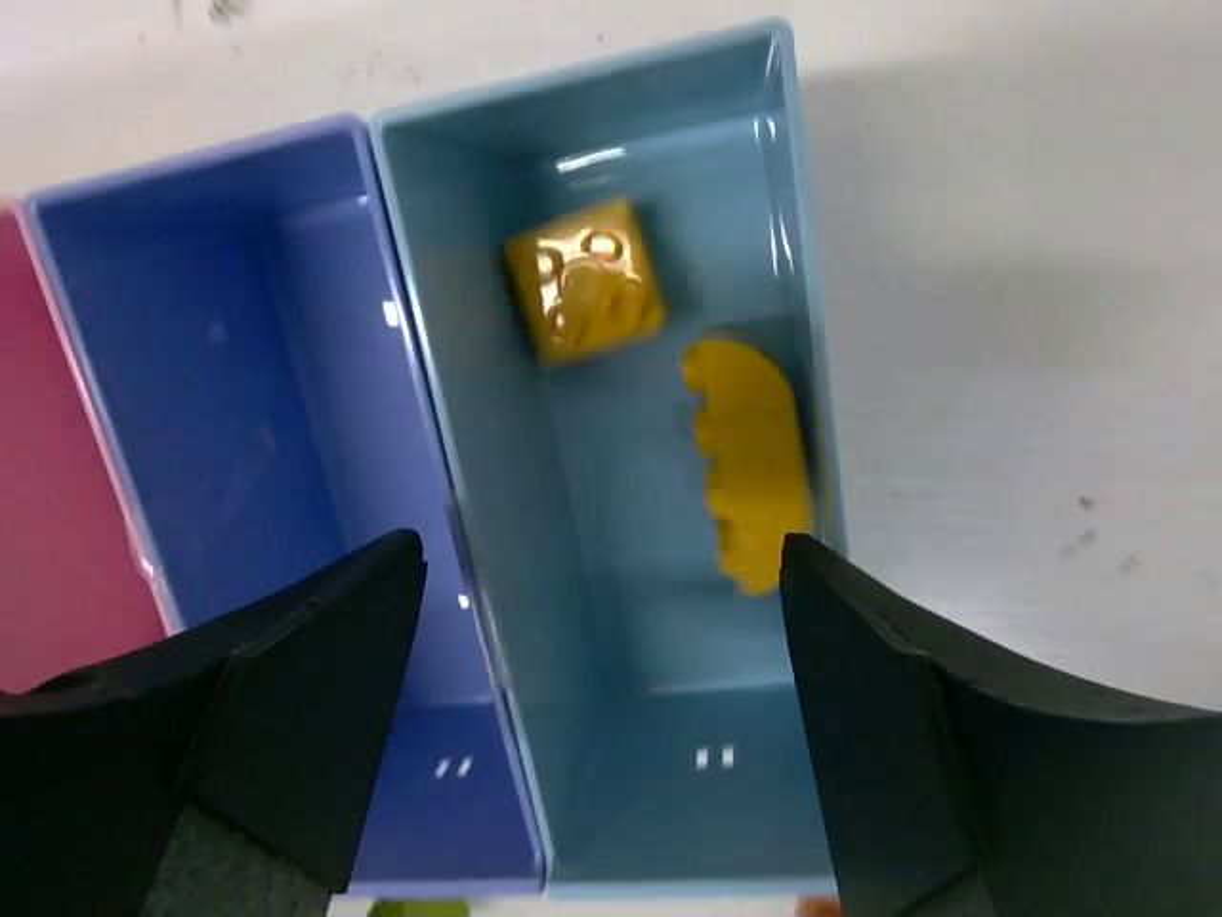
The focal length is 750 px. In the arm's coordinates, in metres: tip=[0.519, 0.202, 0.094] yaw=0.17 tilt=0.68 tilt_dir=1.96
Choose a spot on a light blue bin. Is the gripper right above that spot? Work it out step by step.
Light blue bin: at (646, 677)
Spot straight below the gripper: (648, 472)
Gap right in the image ≈ -0.001 m
Gap up in the image ≈ -0.065 m
Image right, in the arm's axes = (cos(yaw), sin(yaw)) = (cos(0.17), sin(0.17)) = (0.986, 0.169)
Image up, in the arm's axes = (-sin(yaw), cos(yaw)) = (-0.169, 0.986)
Move = gap right × image right + gap up × image up = -0.001 × (0.986, 0.169) + (-0.065) × (-0.169, 0.986) = (0.010, -0.064) m
Target = tip + move = (0.519, 0.202) + (0.010, -0.064) = (0.529, 0.138) m
Distance to move = √(0.010² + (-0.064)²) = 0.065 m
Lined up (within 0.02 m)? 0.065 ≥ 0.02, so no
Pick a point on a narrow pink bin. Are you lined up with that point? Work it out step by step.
Narrow pink bin: at (79, 606)
Spot straight below the gripper: (648, 472)
Gap right in the image ≈ -0.195 m
Gap up in the image ≈ -0.056 m
Image right, in the arm's axes = (cos(yaw), sin(yaw)) = (cos(0.17), sin(0.17)) = (0.986, 0.169)
Image up, in the arm's axes = (-sin(yaw), cos(yaw)) = (-0.169, 0.986)
Move = gap right × image right + gap up × image up = -0.195 × (0.986, 0.169) + (-0.056) × (-0.169, 0.986) = (-0.183, -0.088) m
Target = tip + move = (0.519, 0.202) + (-0.183, -0.088) = (0.336, 0.114) m
Distance to move = √((-0.183)² + (-0.088)²) = 0.203 m
Lined up (within 0.02 m)? 0.203 ≥ 0.02, so no
